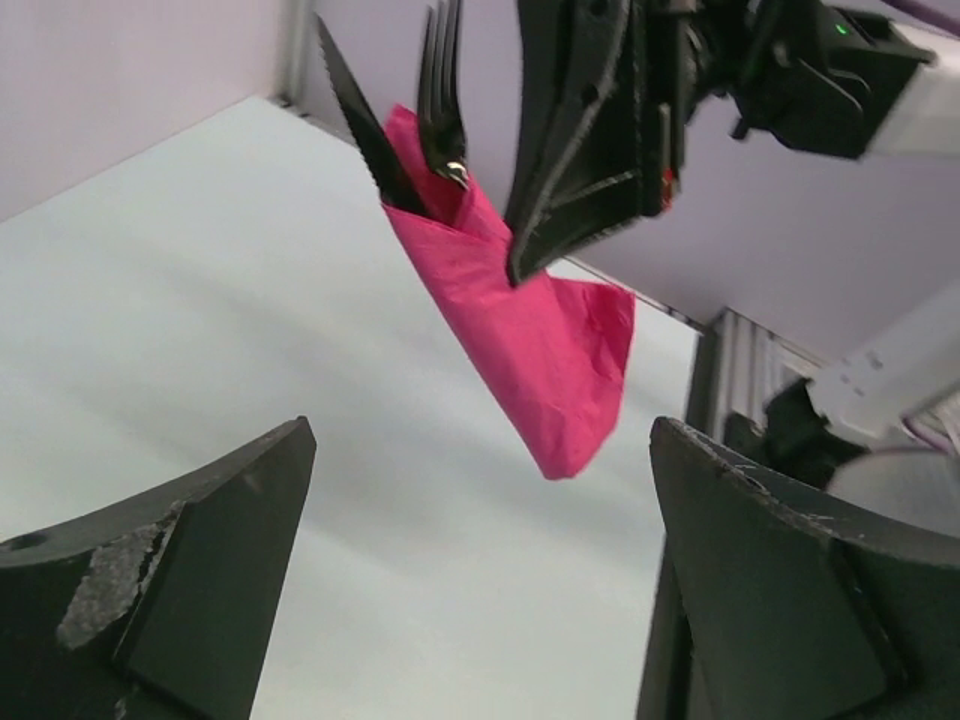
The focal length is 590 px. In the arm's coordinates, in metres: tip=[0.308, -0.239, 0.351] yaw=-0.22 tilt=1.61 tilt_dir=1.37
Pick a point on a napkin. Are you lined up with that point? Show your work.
Napkin: pixel (545, 341)
Going straight down, the gripper lands at: (333, 714)
Gap right in the image ≈ 0.048 m
Gap up in the image ≈ 0.099 m
Image right, in the arm's axes = (cos(yaw), sin(yaw)) = (cos(-0.22), sin(-0.22)) = (0.976, -0.218)
Image up, in the arm's axes = (-sin(yaw), cos(yaw)) = (0.218, 0.976)
Move = gap right * image right + gap up * image up = 0.048 * (0.976, -0.218) + 0.099 * (0.218, 0.976) = (0.068, 0.086) m
New position = tip + move = (0.308, -0.239) + (0.068, 0.086) = (0.376, -0.153) m
Distance to move = sqrt(0.068^2 + 0.086^2) = 0.110 m
Lined up (within 0.02 m)? 0.110 >= 0.02, so no
